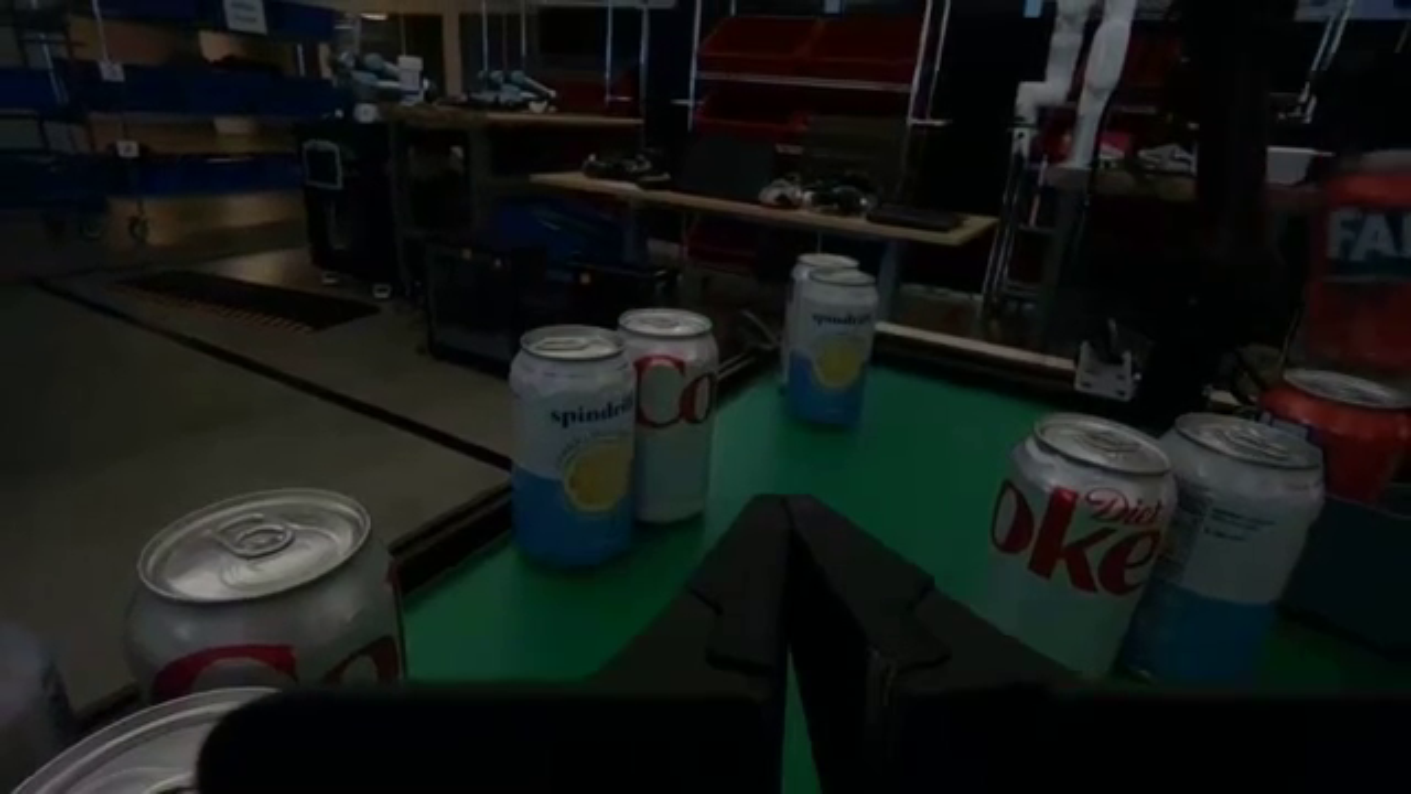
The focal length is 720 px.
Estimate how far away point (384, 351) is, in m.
3.184
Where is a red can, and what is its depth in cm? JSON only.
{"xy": [1339, 409], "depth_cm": 37.0}
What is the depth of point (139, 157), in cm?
400.7
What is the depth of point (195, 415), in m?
2.462
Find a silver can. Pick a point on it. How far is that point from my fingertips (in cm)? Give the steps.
Where the fingertips would meet: at (776, 529), depth ≈ 11.0 cm
Silver can: at (673, 353), depth ≈ 39.3 cm
Forward = object depth - fingertip depth = 39.3 - 11.0 = 28.3 cm
Right of the fingertips ≈ -3.0 cm
Down from the fingertips ≈ -4.7 cm
Distance = √(forward² + right² + down²) = √(28.3² + (-3.0)² + (-4.7)²) = 28.8 cm
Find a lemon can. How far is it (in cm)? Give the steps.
Pixel: (569, 371)
Edges: (572, 327), (572, 565)
Size in the image = 565 - 327 = 238 px
True size ≈ 12.6 cm
Depth = focal length · true size / size in the image = 720 · 12.6 / 238 = 38.1 cm
